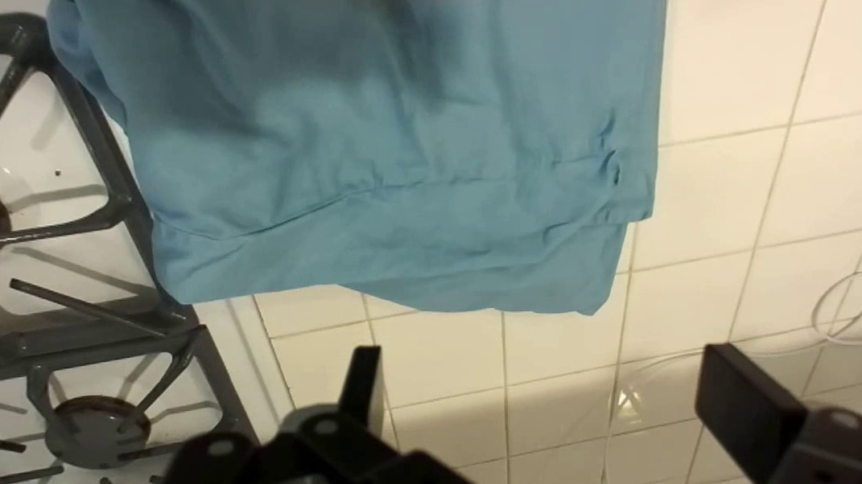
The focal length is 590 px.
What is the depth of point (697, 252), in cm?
50.7
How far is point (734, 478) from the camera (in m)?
0.755
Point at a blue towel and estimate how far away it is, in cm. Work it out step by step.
Pixel: (392, 147)
Edges: (133, 156), (655, 156)
Span in the image = 655 - 133 = 522 px
Physical span ~ 31.4 cm
Distance = focal length * physical span / span in the image = 590 * 31.4 / 522 = 35.5 cm
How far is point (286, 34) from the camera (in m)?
0.300
